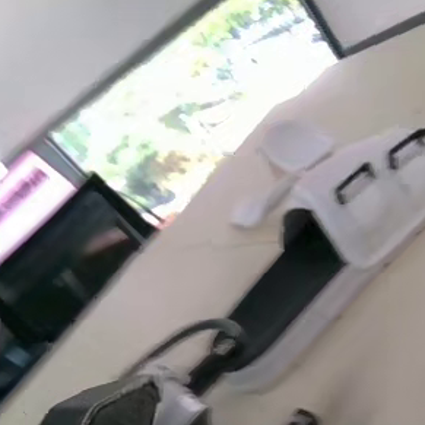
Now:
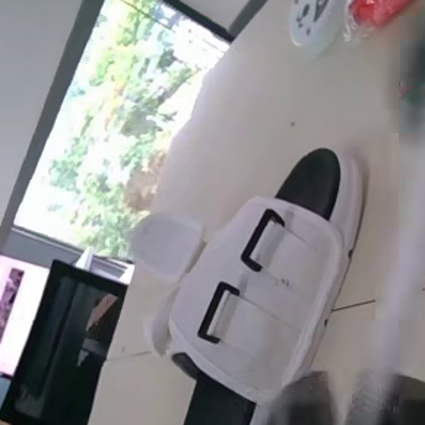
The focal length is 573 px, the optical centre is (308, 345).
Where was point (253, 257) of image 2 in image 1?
[395, 157]
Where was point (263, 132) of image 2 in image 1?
[385, 111]
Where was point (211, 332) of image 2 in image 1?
[342, 193]
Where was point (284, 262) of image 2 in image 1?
[412, 172]
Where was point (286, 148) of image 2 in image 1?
[408, 124]
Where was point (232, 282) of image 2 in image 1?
[374, 167]
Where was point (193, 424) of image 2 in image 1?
[270, 277]
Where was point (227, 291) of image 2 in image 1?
[366, 172]
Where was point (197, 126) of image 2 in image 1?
[309, 98]
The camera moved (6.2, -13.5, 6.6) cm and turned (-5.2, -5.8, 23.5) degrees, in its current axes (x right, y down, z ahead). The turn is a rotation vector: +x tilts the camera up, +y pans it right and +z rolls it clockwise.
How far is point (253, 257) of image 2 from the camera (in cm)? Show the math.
Same point in image 1: (395, 157)
Lens distortion: small
With the camera's turn undone = (395, 157) rotated by (5.2, 5.8, -23.5) degrees = (360, 63)
Parallax in y = 63 - 257 = -194 px
Pixels from centre = 63 - 345 = -282 px
Depth = (focal length * move down - pixels from centre * move ahead) / parallax = (573 * (-13.5) - (-282) * 6.6) / (-194) = (-7735.5 - (-1861.2)) / (-194) = -5874.3 / (-194) = 30.3 cm
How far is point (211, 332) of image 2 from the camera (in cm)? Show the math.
Same point in image 1: (342, 193)
Lens distortion: small
With the camera's turn undone = (342, 193) rotated by (5.2, 5.8, -23.5) degrees = (324, 123)
Parallax in y = 123 - 332 = -209 px
Pixels from centre = 123 - 345 = -222 px
Depth = (focal length * move down - pixels from centre * move ahead) / parallax = (573 * (-13.5) - (-222) * 6.6) / (-209) = (-7735.5 - (-1465.2)) / (-209) = -6270.3 / (-209) = 30.0 cm
